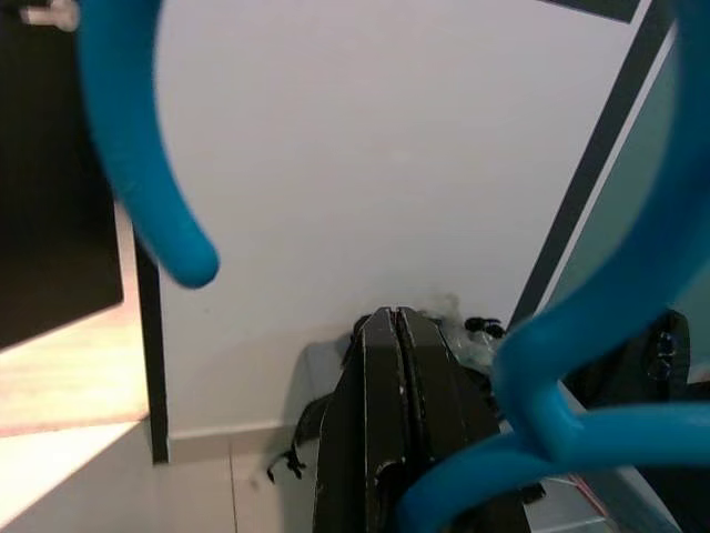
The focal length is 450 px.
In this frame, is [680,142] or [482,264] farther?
[482,264]

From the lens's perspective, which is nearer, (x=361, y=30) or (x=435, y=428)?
(x=435, y=428)

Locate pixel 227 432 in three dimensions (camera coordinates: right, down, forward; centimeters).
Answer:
(-26.4, 35.6, 94.2)

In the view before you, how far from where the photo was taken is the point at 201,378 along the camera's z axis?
0.843 meters

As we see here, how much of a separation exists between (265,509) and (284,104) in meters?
0.813

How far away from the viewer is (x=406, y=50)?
615mm

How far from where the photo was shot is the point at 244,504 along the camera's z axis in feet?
3.101

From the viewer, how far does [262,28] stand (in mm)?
557

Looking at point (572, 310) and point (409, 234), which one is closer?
point (572, 310)

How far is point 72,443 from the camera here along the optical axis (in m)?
0.981

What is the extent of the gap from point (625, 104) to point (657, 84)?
0.077 metres

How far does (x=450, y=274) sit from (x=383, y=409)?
0.824m

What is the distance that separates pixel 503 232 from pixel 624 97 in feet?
0.968

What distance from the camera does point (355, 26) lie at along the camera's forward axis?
581 mm

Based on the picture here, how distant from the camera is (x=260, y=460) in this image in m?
1.017

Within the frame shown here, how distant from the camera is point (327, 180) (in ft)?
2.276

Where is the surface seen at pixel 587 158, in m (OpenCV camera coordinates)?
(0.415, -0.185, 0.804)
